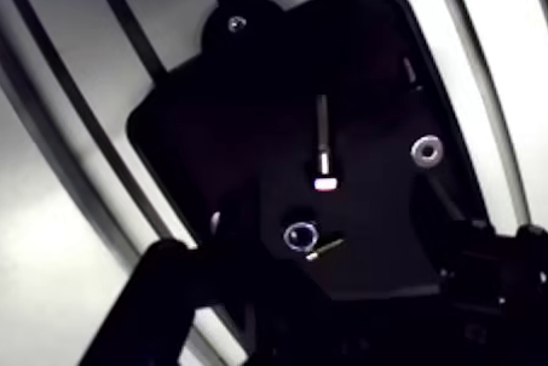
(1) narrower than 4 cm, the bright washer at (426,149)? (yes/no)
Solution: yes
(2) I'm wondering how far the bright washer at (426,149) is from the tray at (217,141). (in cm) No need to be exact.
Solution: 11
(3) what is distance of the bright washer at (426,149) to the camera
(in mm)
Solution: 229
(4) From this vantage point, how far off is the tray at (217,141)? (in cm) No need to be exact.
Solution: 24
